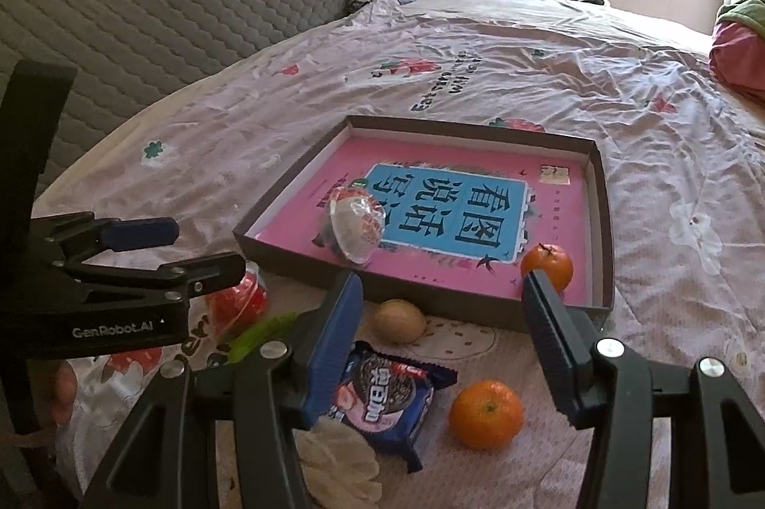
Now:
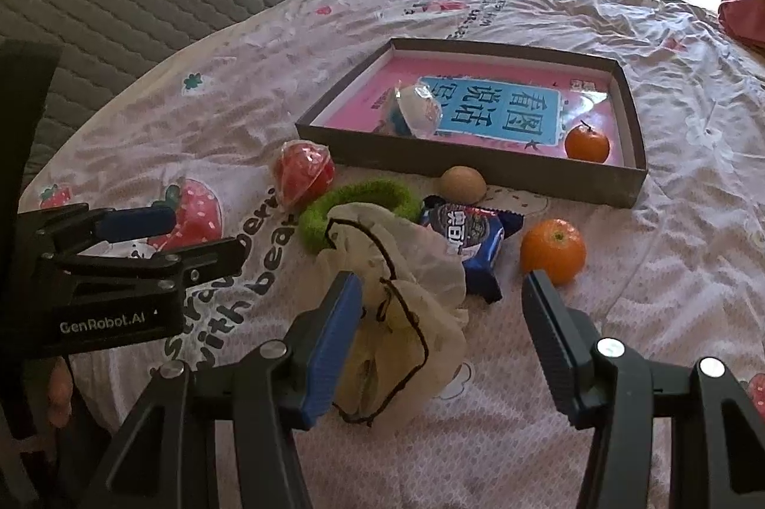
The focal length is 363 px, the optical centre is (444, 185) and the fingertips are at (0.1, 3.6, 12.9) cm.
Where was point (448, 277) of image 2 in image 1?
[360, 454]
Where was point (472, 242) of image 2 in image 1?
[395, 407]
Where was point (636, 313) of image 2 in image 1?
[575, 477]
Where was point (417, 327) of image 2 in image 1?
[323, 506]
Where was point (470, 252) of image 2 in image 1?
[390, 420]
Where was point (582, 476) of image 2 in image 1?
out of view
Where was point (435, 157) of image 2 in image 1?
[373, 284]
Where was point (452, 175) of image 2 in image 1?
[386, 314]
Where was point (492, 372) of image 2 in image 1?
out of view
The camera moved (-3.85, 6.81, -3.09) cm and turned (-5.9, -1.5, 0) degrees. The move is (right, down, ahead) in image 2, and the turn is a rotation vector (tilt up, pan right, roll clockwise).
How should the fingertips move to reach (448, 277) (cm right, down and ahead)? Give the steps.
In image 1: (360, 454)
Lens distortion: too large to triangulate
Estimated depth ~ 17.0 cm
Right of the camera = (x - centre x) * depth / focal length = (448 - 444) * 17.0 / 363 = 0.2 cm
Down from the camera = (y - centre y) * depth / focal length = (277 - 185) * 17.0 / 363 = 4.3 cm
From the fingertips = (right, down, depth) - fingertips = (0.2, 4.3, 17.0) - (0.1, 3.6, 12.9) = (0.1, 0.7, 4.1) cm
Between the fingers? no
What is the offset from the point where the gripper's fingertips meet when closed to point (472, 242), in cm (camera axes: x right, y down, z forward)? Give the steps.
In image 1: (395, 407)
Lens distortion: too large to triangulate
Estimated depth ~ 20.9 cm
Right of the camera = (x - centre x) * depth / focal length = (472 - 444) * 20.9 / 363 = 1.6 cm
Down from the camera = (y - centre y) * depth / focal length = (242 - 185) * 20.9 / 363 = 3.3 cm
From the fingertips = (right, down, depth) - fingertips = (1.6, 3.3, 20.9) - (0.1, 3.6, 12.9) = (1.5, -0.3, 8.0) cm
Between the fingers? no
